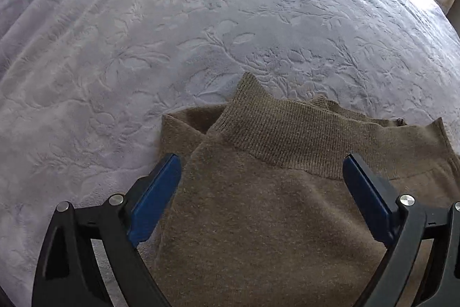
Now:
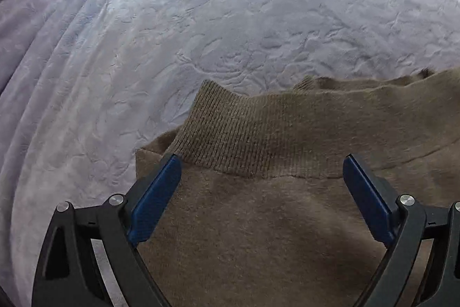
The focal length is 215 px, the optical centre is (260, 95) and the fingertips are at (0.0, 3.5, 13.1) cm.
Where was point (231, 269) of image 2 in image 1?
[256, 237]
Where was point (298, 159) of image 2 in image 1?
[307, 159]
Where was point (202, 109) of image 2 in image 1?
[245, 99]
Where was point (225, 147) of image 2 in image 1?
[259, 136]
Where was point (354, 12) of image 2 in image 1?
[362, 54]
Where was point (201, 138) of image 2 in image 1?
[242, 124]
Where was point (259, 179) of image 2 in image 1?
[279, 168]
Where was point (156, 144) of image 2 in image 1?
[184, 115]
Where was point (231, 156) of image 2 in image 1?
[262, 144]
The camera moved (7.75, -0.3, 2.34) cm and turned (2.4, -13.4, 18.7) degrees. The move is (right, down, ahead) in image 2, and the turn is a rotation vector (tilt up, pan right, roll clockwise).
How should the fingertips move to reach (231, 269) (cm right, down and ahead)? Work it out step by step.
In image 1: (256, 237)
Lens distortion: too large to triangulate
Estimated depth ~ 9.7 cm
Right of the camera ~ -1.8 cm
Down from the camera ~ 10.5 cm
Offset = (right, down, depth) - fingertips = (-1.8, 10.5, 9.7) - (0.0, 3.5, 13.1) = (-1.8, 7.0, -3.4) cm
If I closed now, would that point be between the fingertips? no
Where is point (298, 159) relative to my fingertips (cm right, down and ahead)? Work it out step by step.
In image 1: (307, 159)
Lens distortion: small
With the camera's turn undone = (307, 159) rotated by (-2.4, 13.4, -18.7) degrees = (386, 146)
Shift in x = 386 - 298 = 88 px
Pixels from centre = 386 - 260 = 126 px
Depth = (focal length * move right - pixels from centre * move ahead) / shift = (215 * 7.75 - 126 * 2.34) / 88 = (1666.25 - 294.84) / 88 = 1371.41 / 88 = 15.6 cm
Right of the camera ~ 2.8 cm
Down from the camera ~ 4.9 cm
Offset = (right, down, depth) - fingertips = (2.8, 4.9, 15.6) - (0.0, 3.5, 13.1) = (2.8, 1.4, 2.5) cm
If I closed now, would that point be between the fingertips? no
